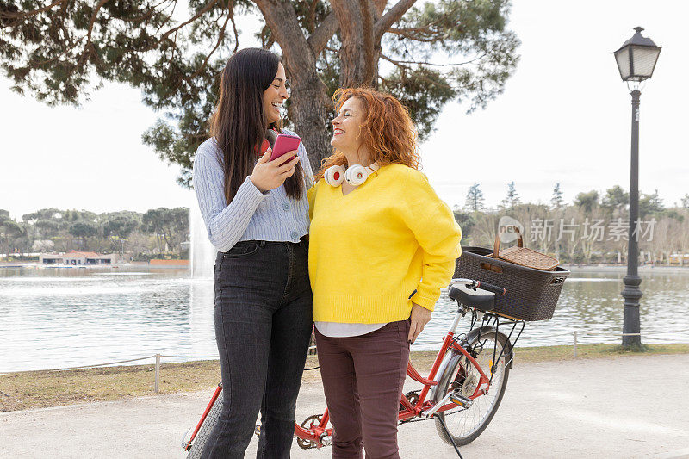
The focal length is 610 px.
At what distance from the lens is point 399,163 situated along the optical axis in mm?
2178

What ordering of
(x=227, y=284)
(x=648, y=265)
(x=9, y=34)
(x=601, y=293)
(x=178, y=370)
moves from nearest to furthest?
1. (x=227, y=284)
2. (x=178, y=370)
3. (x=9, y=34)
4. (x=601, y=293)
5. (x=648, y=265)

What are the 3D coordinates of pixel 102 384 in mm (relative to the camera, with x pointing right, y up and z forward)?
(-2262, -1446, 5699)

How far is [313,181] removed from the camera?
241 cm

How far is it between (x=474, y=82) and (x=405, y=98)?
59.5 inches

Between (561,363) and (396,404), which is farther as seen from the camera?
(561,363)

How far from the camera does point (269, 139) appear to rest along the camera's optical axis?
7.09 feet

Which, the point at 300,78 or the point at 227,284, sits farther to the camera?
the point at 300,78

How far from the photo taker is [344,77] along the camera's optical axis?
23.5 feet

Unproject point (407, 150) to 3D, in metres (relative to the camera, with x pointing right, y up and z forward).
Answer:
(0.23, 0.29, 2.22)

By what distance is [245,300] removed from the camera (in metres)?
1.95

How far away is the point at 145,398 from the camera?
491cm

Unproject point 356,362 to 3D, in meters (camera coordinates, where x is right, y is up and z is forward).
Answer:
(0.04, -0.46, 2.10)

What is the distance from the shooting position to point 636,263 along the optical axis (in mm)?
8289

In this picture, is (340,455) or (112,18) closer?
(340,455)

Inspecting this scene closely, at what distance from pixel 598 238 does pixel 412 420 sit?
77.8m

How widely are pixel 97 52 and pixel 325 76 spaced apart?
3.91 metres

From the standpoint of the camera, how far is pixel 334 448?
229 cm

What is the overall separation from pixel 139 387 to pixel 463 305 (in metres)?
3.43

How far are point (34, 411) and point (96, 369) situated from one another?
306 centimetres

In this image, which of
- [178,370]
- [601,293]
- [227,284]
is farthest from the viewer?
[601,293]

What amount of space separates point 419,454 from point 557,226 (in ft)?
240

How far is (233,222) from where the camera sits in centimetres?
189
